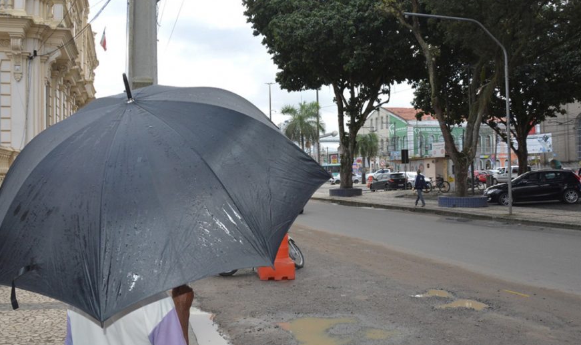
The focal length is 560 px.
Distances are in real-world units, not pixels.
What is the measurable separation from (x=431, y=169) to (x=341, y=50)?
52.0 feet

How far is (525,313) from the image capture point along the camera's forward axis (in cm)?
630

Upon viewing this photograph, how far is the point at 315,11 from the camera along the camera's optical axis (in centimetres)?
2705

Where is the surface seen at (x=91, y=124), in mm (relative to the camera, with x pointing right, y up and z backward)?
(-862, 209, -2437)

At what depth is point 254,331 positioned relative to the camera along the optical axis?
6.02 m

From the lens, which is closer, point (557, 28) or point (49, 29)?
point (49, 29)

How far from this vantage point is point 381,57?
27392 millimetres

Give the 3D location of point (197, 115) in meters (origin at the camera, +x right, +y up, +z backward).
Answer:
(-0.42, 0.25, -2.50)

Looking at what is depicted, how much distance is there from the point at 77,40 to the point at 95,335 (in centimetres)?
2259

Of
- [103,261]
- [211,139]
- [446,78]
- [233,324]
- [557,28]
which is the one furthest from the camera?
[446,78]

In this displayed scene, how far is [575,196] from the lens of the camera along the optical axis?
23.5m

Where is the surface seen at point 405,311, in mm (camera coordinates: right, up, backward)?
(1336, -1612, -6495)

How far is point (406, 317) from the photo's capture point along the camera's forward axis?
20.6ft

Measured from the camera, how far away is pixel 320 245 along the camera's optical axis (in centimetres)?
1234

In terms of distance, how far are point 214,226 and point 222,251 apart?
0.11 metres

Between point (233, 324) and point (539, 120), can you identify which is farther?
point (539, 120)

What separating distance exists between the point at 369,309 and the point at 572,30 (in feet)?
60.7

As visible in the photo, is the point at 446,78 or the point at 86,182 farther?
the point at 446,78

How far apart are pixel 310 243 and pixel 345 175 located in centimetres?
2206

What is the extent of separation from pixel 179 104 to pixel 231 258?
2.56 feet

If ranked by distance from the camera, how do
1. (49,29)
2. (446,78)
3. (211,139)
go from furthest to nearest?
(446,78), (49,29), (211,139)

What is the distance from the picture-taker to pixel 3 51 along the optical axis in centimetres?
1467

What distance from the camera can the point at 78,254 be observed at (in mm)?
2112
